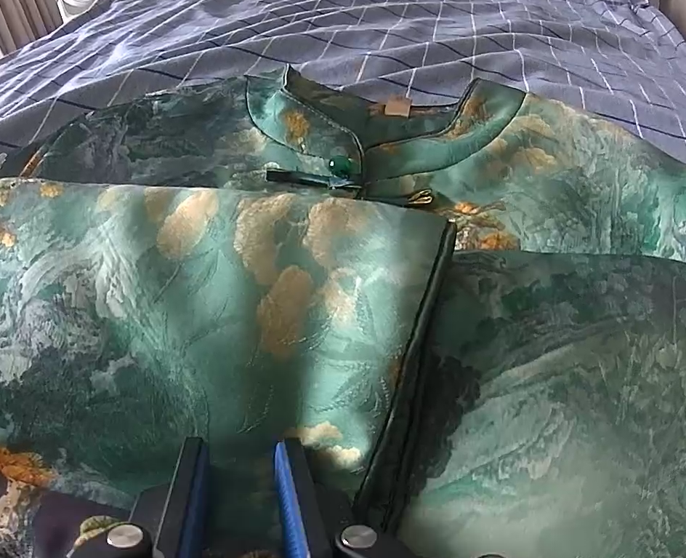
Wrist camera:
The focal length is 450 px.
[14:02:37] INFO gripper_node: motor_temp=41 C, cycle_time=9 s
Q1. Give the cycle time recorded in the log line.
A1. 9 s

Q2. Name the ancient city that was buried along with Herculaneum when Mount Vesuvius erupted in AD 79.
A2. Pompeii

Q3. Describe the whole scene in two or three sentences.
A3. A shiny green garment with a floral pattern in gold and orange is laid out, with one part folded across its front. It has a stand-up collar with dark trim, and it rests on blue-grey checked bedding. The two dark jaws of a gripper, with blue inner pads, reach in from the bottom edge.

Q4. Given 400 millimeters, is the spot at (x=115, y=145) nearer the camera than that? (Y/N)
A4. Y

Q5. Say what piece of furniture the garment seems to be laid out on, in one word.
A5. Bed

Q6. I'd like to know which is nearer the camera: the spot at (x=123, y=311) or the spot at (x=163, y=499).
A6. spot at (x=163, y=499)

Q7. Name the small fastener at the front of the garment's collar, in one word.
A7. Button

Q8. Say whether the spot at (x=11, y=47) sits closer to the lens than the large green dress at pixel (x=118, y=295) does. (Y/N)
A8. N

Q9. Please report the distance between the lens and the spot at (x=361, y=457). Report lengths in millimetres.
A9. 102

